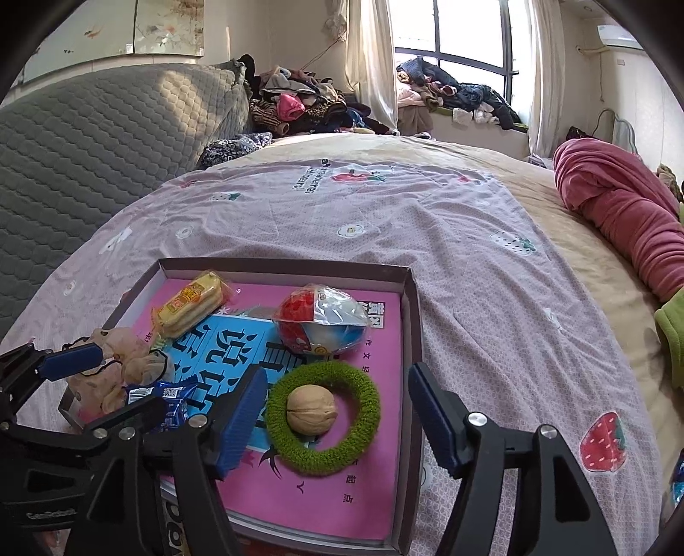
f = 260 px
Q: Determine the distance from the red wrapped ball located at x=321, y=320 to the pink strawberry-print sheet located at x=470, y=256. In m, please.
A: 0.218 metres
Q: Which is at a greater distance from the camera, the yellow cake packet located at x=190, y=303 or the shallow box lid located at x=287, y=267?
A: The shallow box lid
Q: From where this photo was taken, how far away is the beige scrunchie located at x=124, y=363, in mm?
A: 159 millimetres
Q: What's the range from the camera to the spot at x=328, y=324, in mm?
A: 174 millimetres
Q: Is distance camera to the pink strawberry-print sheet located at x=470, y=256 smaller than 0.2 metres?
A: No
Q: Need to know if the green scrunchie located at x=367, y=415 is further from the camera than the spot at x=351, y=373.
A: No
